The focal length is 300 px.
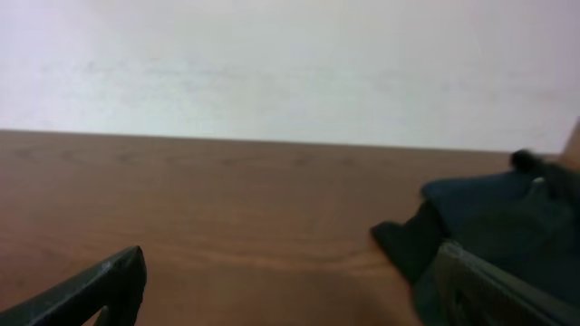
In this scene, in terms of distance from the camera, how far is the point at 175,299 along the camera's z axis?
286 mm

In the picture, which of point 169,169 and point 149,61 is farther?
point 149,61

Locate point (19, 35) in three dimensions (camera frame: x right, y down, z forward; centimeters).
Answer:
(-50.3, -23.7, 54.8)

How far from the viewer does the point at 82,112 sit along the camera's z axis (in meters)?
0.611

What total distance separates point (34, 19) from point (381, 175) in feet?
2.253

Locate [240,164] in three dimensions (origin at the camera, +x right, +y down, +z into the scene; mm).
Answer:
(-84, 5, 532)

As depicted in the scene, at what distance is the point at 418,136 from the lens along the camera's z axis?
59.9 cm

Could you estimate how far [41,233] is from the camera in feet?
1.179

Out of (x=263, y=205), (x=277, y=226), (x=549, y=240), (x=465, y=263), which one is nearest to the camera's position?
(x=465, y=263)

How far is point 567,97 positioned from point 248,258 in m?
0.652

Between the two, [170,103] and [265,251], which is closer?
[265,251]

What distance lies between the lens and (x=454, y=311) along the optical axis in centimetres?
8.5

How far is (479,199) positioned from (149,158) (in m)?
0.532

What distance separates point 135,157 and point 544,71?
2.514 feet

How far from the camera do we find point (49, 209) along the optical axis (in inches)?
15.70

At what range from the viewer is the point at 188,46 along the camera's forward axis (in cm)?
53.9

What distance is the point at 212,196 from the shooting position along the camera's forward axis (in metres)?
0.440
